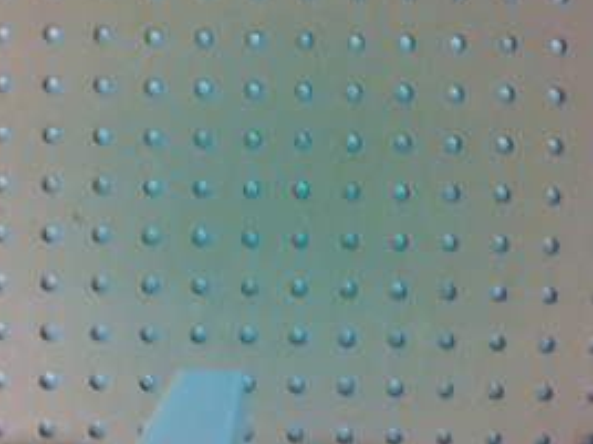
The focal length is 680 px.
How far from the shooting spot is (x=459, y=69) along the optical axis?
1.131ft

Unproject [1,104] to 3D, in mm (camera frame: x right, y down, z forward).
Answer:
(-149, -59, 340)

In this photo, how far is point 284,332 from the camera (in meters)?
0.349

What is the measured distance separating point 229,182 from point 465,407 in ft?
0.550

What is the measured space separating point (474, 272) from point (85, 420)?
0.213 metres

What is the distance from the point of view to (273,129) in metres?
0.344

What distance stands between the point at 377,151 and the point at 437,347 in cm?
10.5

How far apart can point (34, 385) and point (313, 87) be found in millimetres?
209

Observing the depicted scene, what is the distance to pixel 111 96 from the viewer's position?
1.119ft

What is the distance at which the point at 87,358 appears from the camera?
34.7 centimetres

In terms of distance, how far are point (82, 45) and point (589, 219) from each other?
0.887 ft

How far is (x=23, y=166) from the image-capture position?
342 mm

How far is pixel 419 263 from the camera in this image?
13.75 inches

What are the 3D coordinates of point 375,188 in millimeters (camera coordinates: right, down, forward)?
(40, -17, 347)

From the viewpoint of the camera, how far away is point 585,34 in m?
0.346

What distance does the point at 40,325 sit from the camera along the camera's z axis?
1.135ft

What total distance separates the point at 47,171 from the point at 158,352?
108 mm

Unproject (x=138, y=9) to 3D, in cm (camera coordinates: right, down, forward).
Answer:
(-7.9, -10.7, 33.9)
